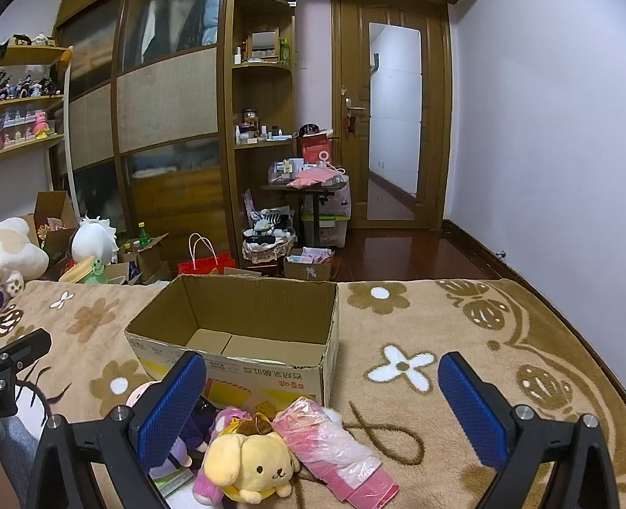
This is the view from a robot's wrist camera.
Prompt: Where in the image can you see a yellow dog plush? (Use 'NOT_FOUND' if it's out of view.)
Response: (252,465)

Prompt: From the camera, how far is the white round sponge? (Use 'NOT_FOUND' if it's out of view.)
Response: NOT_FOUND

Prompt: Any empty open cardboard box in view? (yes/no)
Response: yes

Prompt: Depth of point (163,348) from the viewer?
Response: 9.9 in

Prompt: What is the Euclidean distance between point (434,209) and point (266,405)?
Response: 85.3 in

